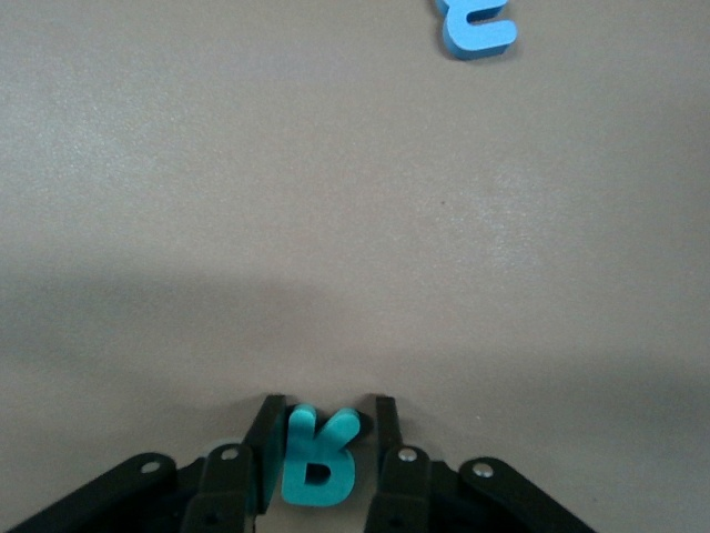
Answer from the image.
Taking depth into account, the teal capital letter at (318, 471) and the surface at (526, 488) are 7.4 cm apart.
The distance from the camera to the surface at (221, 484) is 9.9 cm.
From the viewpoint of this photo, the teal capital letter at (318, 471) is 15.0 cm away.
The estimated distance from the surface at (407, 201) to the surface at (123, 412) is 12.9 cm.
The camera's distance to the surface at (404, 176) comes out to 15.7 cm.
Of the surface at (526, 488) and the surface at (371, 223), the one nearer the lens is the surface at (526, 488).
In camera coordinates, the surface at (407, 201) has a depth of 15.8 cm.
